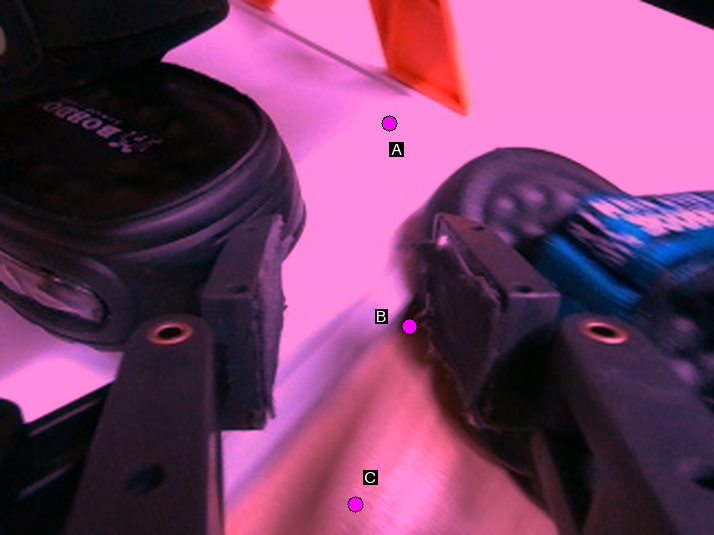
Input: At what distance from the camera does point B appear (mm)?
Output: Around 140 millimeters.
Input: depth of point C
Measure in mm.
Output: Around 108 millimeters.
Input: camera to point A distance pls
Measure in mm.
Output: Around 181 millimeters.
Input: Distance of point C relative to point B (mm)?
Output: Around 50 millimeters.
